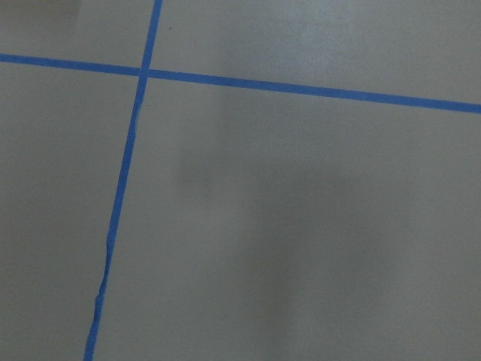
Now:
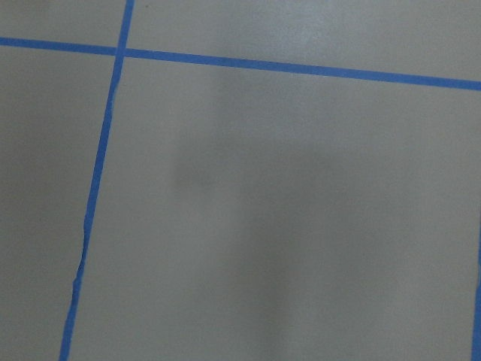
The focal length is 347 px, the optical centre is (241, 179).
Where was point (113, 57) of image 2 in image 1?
[137, 78]
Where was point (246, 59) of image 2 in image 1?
[267, 82]
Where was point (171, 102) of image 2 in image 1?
[193, 123]
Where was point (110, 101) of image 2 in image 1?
[134, 121]
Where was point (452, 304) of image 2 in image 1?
[470, 329]
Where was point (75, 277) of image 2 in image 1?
[97, 294]
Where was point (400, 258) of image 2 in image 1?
[419, 281]
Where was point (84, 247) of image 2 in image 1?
[106, 265]
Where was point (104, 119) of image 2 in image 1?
[128, 139]
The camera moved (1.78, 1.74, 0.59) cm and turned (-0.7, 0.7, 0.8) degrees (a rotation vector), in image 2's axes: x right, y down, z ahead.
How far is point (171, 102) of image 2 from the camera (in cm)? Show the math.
Match in image 1: (193, 123)
Lens distortion: small
Without the rotation = (193, 123) rotated by (0.7, -0.7, -0.8) degrees = (188, 119)
Parallax in x = 188 - 171 = 17 px
Pixels from centre = 188 - 241 = -53 px
Depth = (focal length × move right - pixels from centre × move ahead) / parallax = (347 × 1.78 - (-53) × 0.59) / 17 = (617.66 - (-31.27)) / 17 = 648.93 / 17 = 38.2 cm
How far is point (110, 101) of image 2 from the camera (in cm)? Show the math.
Match in image 1: (134, 121)
Lens distortion: small
Without the rotation = (134, 121) rotated by (0.7, -0.7, -0.8) degrees = (128, 118)
Parallax in x = 128 - 110 = 18 px
Pixels from centre = 128 - 241 = -113 px
Depth = (focal length × move right - pixels from centre × move ahead) / parallax = (347 × 1.78 - (-113) × 0.59) / 18 = (617.66 - (-66.67)) / 18 = 684.33 / 18 = 38.0 cm
